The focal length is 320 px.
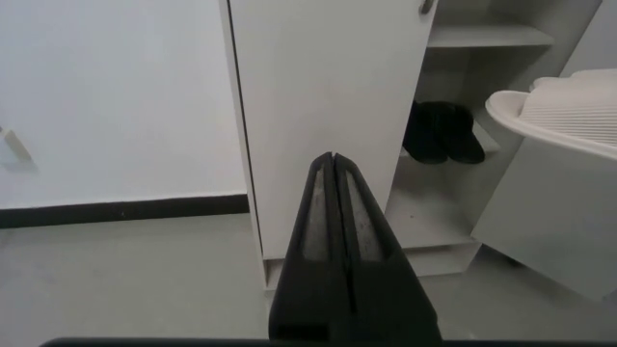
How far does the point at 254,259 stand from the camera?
75.0cm

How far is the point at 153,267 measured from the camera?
2.409 ft

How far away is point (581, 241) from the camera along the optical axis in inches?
20.11

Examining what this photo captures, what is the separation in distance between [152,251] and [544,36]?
2.851 ft

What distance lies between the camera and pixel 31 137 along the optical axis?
0.651 meters

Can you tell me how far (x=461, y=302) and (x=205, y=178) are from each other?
2.135 feet

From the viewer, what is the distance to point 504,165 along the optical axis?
1.805ft

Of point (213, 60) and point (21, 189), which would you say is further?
point (21, 189)

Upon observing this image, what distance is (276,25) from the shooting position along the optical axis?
322mm

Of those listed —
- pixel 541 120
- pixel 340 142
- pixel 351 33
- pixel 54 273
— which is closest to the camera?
pixel 541 120

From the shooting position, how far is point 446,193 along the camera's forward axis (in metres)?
0.743

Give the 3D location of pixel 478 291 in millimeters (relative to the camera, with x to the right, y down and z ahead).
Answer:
(385, 260, 712)

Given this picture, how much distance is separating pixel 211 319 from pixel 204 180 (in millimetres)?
316

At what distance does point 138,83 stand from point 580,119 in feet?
2.157

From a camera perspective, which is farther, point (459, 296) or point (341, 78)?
point (459, 296)

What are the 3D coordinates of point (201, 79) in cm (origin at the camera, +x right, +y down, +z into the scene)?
(-20.6, -18.8, 61.1)

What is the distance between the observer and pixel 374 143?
0.446 metres
